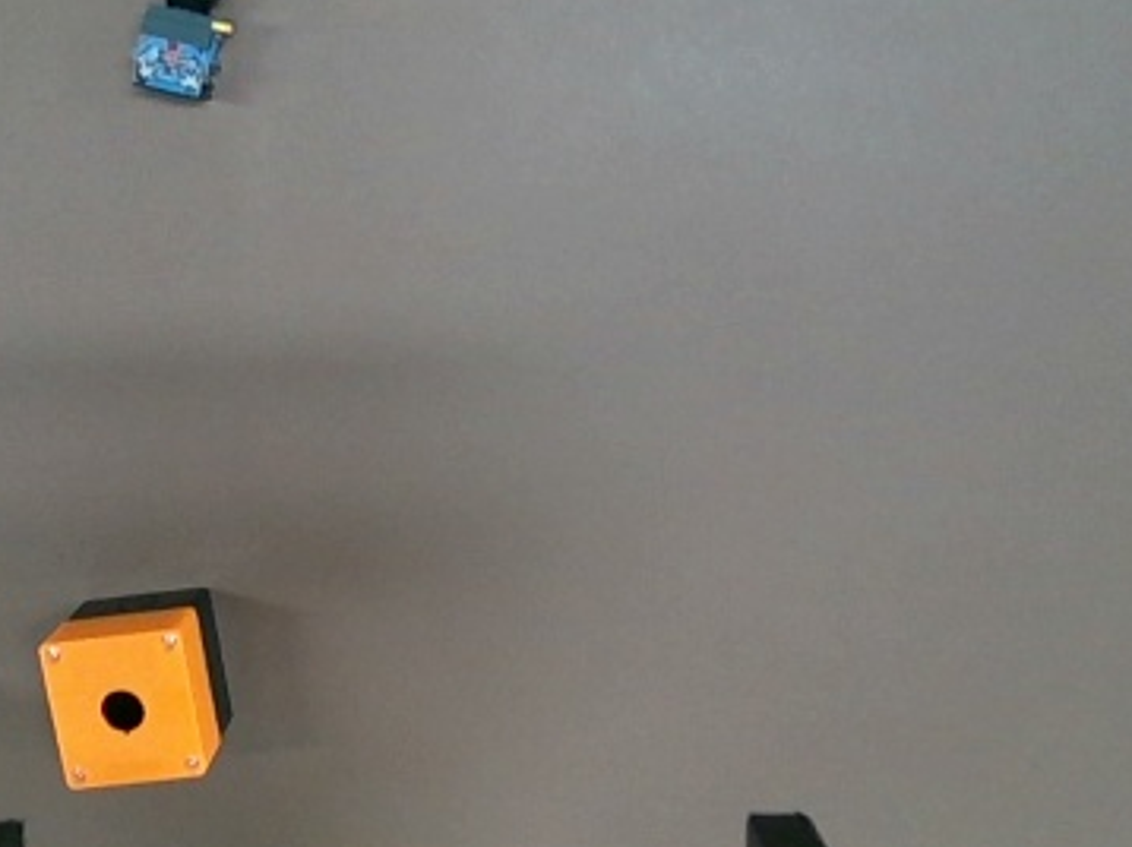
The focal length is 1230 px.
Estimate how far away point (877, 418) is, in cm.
63.0
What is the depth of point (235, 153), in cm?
61.6
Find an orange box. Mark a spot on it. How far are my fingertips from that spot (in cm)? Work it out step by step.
Where the fingertips would meet: at (388, 838), depth ≈ 16.4 cm
Orange box: at (134, 665), depth ≈ 60.0 cm
Forward = object depth - fingertip depth = 60.0 - 16.4 = 43.6 cm
Right of the fingertips ≈ -15.4 cm
Down from the fingertips ≈ 7.4 cm
Distance = √(forward² + right² + down²) = √(43.6² + (-15.4)² + 7.4²) = 46.8 cm
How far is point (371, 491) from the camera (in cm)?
64.5
